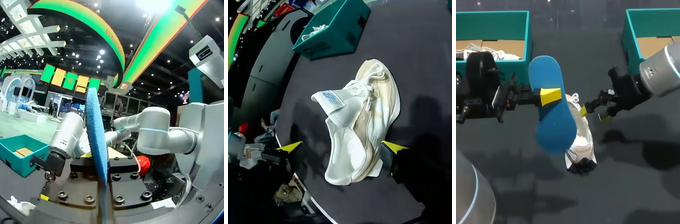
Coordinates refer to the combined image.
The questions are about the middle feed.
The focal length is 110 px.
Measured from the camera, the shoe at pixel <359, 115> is 16.4 centimeters away.
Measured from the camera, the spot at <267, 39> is 157.1 centimeters away.
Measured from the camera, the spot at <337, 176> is 15.8 centimeters away.
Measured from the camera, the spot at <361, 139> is 15.8 centimeters away.
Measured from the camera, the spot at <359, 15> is 30.2 centimeters away.
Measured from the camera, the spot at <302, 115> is 50.5 centimeters away.
